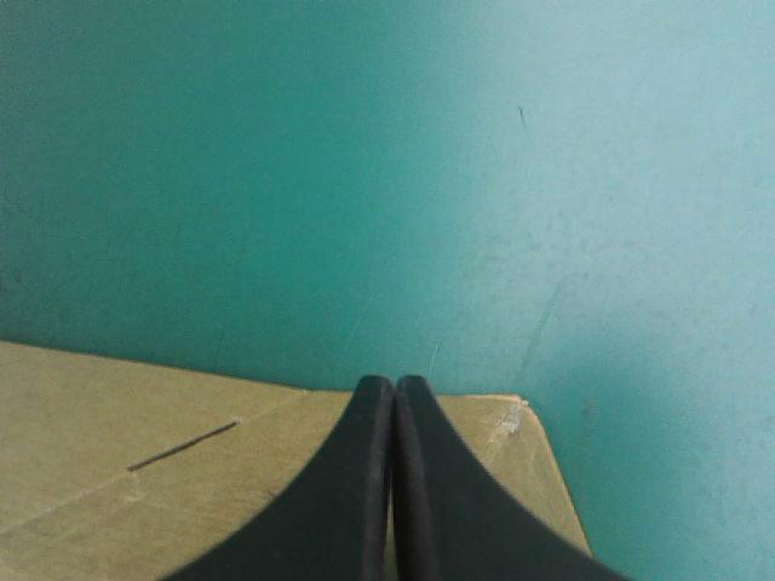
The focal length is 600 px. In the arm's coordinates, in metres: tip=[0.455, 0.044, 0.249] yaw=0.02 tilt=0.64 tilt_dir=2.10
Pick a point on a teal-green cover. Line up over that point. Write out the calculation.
Teal-green cover: at (480, 196)
Where the gripper would land: (510, 398)
Offset right in the image: about -0.012 m
Offset up in the image: about 0.096 m
Image right, in the arm's axes = (cos(yaw), sin(yaw)) = (cos(0.02), sin(0.02)) = (1.000, 0.020)
Image up, in the arm's axes = (-sin(yaw), cos(yaw)) = (-0.020, 1.000)
Move = offset right * image right + offset up * image up = -0.012 * (1.000, 0.020) + 0.096 * (-0.020, 1.000) = (-0.014, 0.096) m
Goal = tip + move = (0.455, 0.044) + (-0.014, 0.096) = (0.441, 0.140) m
Length of the move = sqrt((-0.014)^2 + 0.096^2) = 0.097 m
Lined up already (within 0.02 m)? 0.097 >= 0.02, so no
